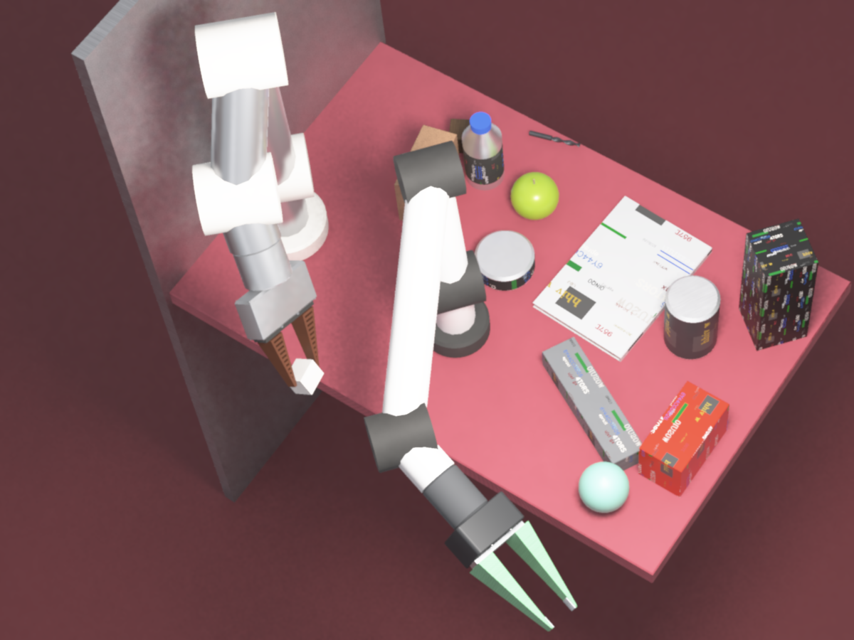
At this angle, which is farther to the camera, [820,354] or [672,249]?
[820,354]

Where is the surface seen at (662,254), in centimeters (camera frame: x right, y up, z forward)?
(33.4, 9.3, 308.6)

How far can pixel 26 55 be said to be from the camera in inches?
166.32

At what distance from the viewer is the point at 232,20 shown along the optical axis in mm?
2649

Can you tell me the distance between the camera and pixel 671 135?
13.197 feet

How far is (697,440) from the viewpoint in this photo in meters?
2.860

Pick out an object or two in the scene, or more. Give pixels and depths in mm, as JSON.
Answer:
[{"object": "book", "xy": [621, 278], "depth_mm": 3070}]

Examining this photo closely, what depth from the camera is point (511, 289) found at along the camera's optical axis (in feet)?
10.102

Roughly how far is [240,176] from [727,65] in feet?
5.327

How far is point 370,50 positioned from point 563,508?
819mm

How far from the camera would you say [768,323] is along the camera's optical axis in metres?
2.950

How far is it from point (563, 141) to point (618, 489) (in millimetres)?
597

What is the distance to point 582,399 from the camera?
2948 millimetres

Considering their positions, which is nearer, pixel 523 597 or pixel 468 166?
pixel 523 597

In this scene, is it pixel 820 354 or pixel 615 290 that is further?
pixel 820 354

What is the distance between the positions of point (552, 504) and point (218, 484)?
0.966 metres

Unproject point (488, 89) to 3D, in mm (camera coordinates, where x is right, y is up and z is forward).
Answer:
(116, 435, 4105)

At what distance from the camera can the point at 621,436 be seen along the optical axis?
2915mm
